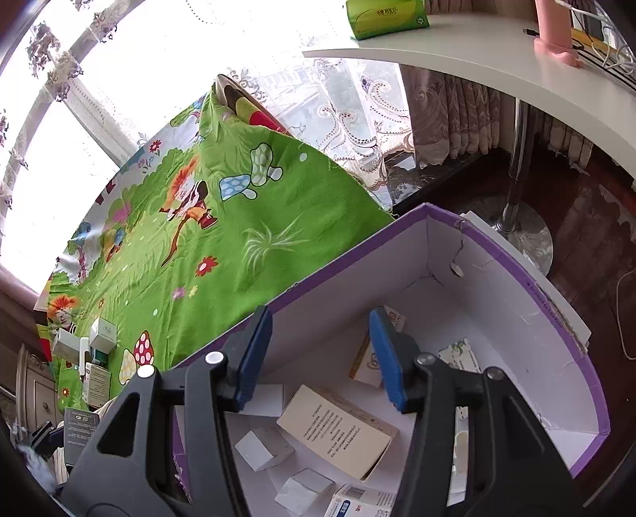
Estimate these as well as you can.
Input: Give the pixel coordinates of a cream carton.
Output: 338,432
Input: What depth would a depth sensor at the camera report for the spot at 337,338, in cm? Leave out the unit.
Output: 25.7
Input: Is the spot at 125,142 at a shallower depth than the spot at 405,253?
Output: No
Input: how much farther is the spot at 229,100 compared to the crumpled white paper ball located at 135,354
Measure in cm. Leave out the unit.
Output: Crumpled white paper ball not visible
